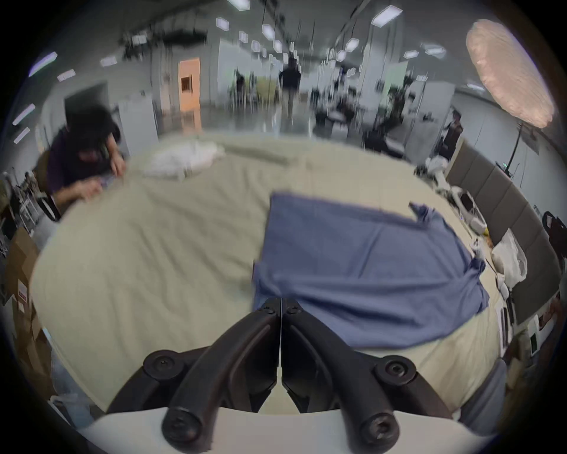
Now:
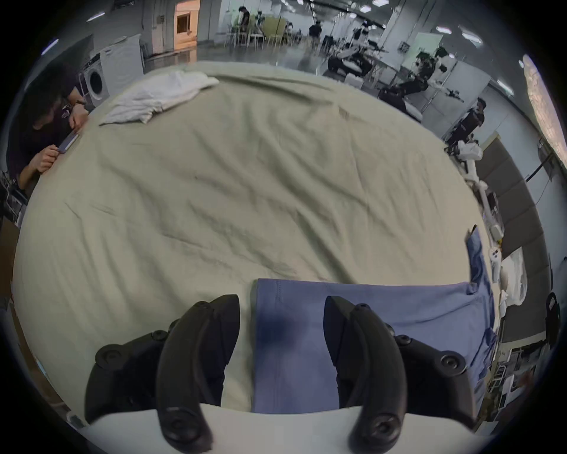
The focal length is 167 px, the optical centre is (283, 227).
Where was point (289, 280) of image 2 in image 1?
[266, 249]
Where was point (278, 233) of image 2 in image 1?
[261, 231]
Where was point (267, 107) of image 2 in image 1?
[257, 169]
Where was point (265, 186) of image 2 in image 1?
[255, 212]
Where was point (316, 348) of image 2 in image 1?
[281, 283]
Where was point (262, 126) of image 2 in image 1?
[254, 182]
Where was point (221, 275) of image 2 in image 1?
[233, 248]
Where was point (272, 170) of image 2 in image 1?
[259, 205]
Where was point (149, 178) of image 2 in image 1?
[192, 210]
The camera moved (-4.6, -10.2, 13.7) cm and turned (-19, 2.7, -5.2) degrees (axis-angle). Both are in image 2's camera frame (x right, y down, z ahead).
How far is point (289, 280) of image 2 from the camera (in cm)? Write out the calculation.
Match in image 1: (266, 249)
Lens distortion: small
With the camera's turn undone = (266, 249) rotated by (19, -2.7, 5.2) degrees = (258, 191)
Disparity in y = 191 - 280 = -89 px
Pixels from centre = 191 - 227 = -36 px
Depth = (focal length * move down - pixels from centre * move ahead) / disparity = (167 * (-10.2) - (-36) * 13.7) / (-89) = (-1703.4 - (-493.2)) / (-89) = -1210.2 / (-89) = 13.6 cm
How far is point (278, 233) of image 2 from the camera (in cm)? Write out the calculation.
Match in image 1: (261, 231)
Lens distortion: small
With the camera's turn undone = (261, 231) rotated by (19, -2.7, 5.2) degrees = (254, 171)
Disparity in y = 171 - 233 = -62 px
Pixels from centre = 171 - 227 = -56 px
Depth = (focal length * move down - pixels from centre * move ahead) / disparity = (167 * (-10.2) - (-56) * 13.7) / (-62) = (-1703.4 - (-767.2)) / (-62) = -936.2 / (-62) = 15.1 cm
